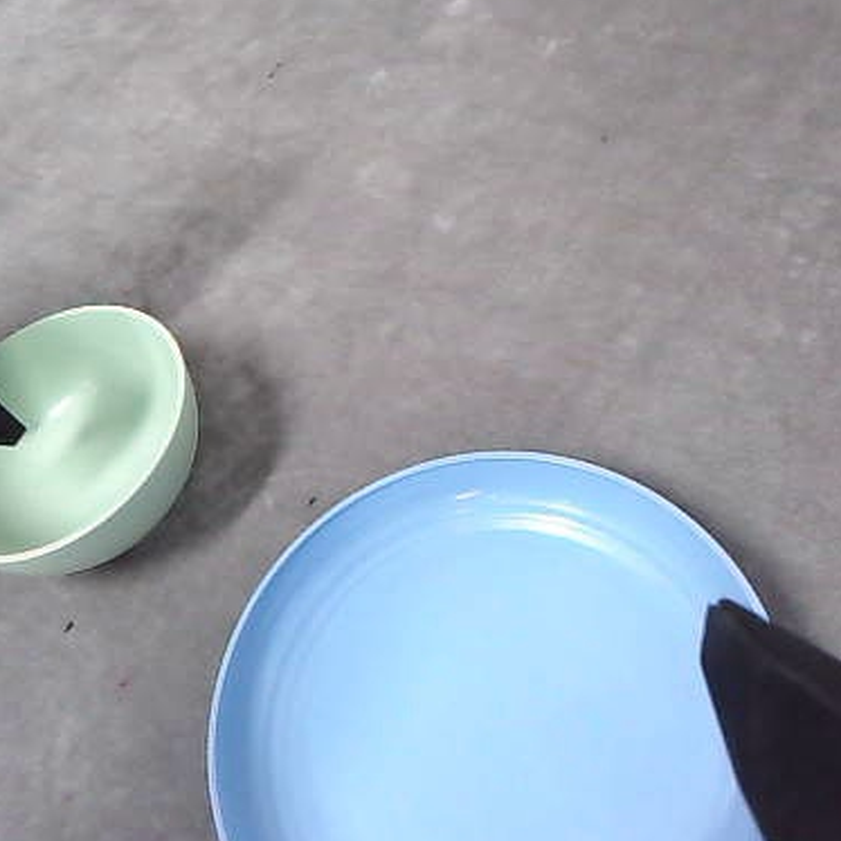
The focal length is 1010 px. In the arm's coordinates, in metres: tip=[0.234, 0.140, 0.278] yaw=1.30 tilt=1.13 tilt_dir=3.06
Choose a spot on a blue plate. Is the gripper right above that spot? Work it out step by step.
Blue plate: pixel (493, 700)
Where the gripper would land: below the image
Offset right in the image ≈ -0.029 m
Offset up in the image ≈ 0.099 m
Image right, in the arm's axes = (cos(yaw), sin(yaw)) = (cos(1.30), sin(1.30)) = (0.267, 0.964)
Image up, in the arm's axes = (-sin(yaw), cos(yaw)) = (-0.964, 0.267)
Move = offset right × image right + offset up × image up = -0.029 × (0.267, 0.964) + 0.099 × (-0.964, 0.267) = (-0.103, -0.002) m
New position = tip + move = (0.234, 0.140) + (-0.103, -0.002) = (0.131, 0.138) m
Length of the move = √((-0.103)² + (-0.002)²) = 0.103 m
Lined up (within 0.02 m)? 0.103 ≥ 0.02, so no
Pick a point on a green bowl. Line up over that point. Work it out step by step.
Green bowl: pixel (55, 446)
Where the gripper would land: below the image
Offset right in the image ≈ -0.235 m
Offset up in the image ≈ 0.261 m
Image right, in the arm's axes = (cos(yaw), sin(yaw)) = (cos(1.30), sin(1.30)) = (0.267, 0.964)
Image up, in the arm's axes = (-sin(yaw), cos(yaw)) = (-0.964, 0.267)
Move = offset right × image right + offset up × image up = -0.235 × (0.267, 0.964) + 0.261 × (-0.964, 0.267) = (-0.314, -0.157) m
New position = tip + move = (0.234, 0.140) + (-0.314, -0.157) = (-0.080, -0.017) m
Length of the move = √((-0.314)² + (-0.157)²) = 0.351 m
Lined up before moving (within 0.02 m)? 0.351 ≥ 0.02, so no
